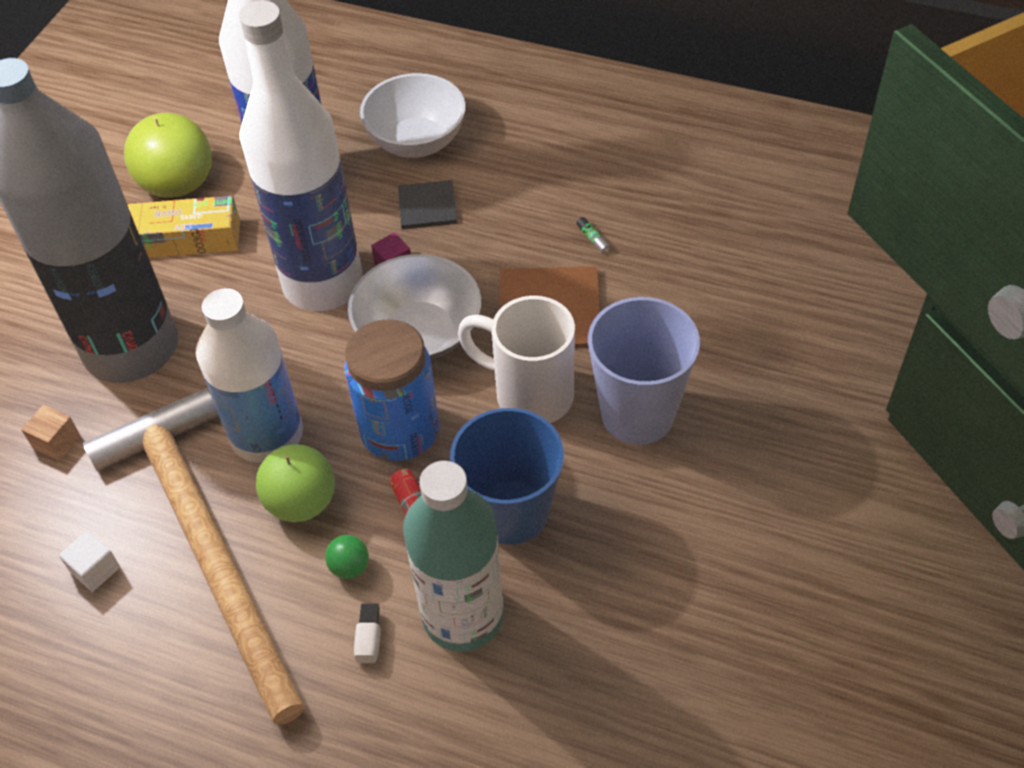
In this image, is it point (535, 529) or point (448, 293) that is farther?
point (448, 293)

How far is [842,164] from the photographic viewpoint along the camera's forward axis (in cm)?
124.6

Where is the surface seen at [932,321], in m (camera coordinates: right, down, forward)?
(0.312, -0.046, 0.938)

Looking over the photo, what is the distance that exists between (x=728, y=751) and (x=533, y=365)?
12.84 inches

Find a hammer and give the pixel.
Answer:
[204,539]

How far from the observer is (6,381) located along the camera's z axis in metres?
1.123

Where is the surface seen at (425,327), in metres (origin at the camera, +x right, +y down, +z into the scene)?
(-0.078, -0.051, 1.138)

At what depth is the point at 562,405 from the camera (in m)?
1.067

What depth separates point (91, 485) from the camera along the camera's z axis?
1.056 m

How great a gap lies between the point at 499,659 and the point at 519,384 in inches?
8.75

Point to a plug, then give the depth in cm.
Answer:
(367, 634), 94.9 cm

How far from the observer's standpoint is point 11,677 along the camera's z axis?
0.957m

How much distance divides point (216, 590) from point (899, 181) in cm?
58.0

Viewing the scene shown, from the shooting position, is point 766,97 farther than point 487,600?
Yes

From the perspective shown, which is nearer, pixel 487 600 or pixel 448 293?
pixel 487 600

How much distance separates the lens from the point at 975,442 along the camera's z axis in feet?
3.127

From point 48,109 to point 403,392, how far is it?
33.2 cm

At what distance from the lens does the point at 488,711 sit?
92.8 cm

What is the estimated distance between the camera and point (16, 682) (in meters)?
0.954
